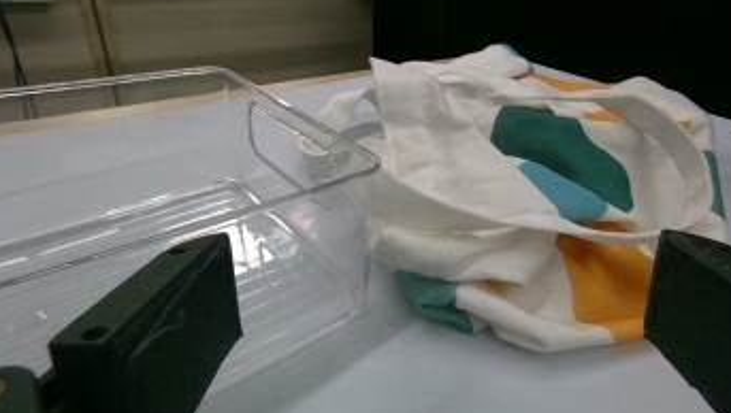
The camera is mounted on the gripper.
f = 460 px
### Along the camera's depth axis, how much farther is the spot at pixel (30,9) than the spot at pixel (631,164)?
927 mm

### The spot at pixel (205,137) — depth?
290 mm

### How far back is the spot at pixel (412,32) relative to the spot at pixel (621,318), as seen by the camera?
1084 mm

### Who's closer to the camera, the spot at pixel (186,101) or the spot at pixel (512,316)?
the spot at pixel (512,316)

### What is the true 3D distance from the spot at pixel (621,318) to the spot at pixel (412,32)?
1210 mm

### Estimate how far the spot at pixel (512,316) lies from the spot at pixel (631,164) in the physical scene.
126 mm

